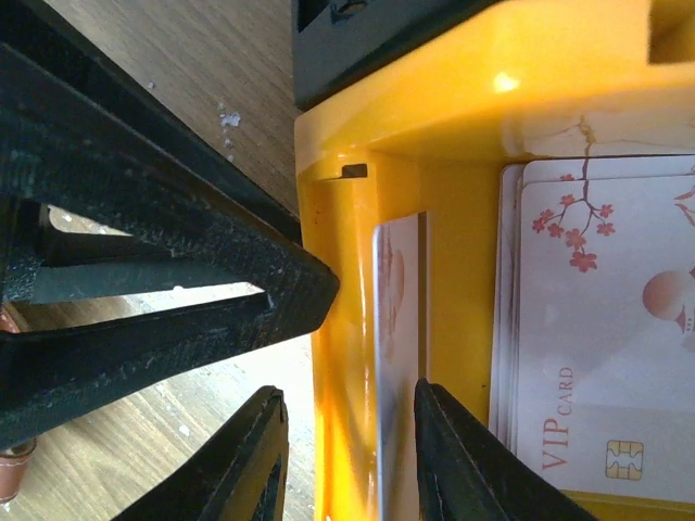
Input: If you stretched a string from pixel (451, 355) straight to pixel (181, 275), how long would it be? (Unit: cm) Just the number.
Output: 7.5
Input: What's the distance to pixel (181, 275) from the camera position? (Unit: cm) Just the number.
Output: 10.9
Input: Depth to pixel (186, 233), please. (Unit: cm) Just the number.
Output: 6.4
